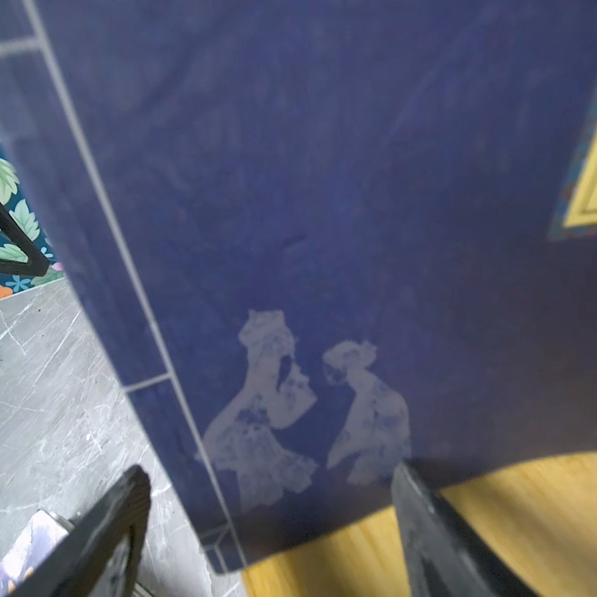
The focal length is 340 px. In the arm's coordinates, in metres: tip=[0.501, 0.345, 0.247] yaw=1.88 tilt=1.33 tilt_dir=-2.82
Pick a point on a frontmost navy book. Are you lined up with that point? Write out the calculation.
Frontmost navy book: at (378, 212)
Where the gripper would land if lowered straight down: (262, 480)
Error right in the image ~ 0.025 m
Error up in the image ~ 0.012 m
Image right, in the arm's axes = (cos(yaw), sin(yaw)) = (cos(1.88), sin(1.88)) = (-0.304, 0.953)
Image up, in the arm's axes = (-sin(yaw), cos(yaw)) = (-0.953, -0.304)
Move = error right * image right + error up * image up = 0.025 * (-0.304, 0.953) + 0.012 * (-0.953, -0.304) = (-0.019, 0.020) m
Target = tip + move = (0.501, 0.345) + (-0.019, 0.020) = (0.482, 0.365) m
Length of the move = sqrt((-0.019)**2 + 0.020**2) = 0.028 m
Lined up (within 0.02 m)? 0.028 >= 0.02, so no
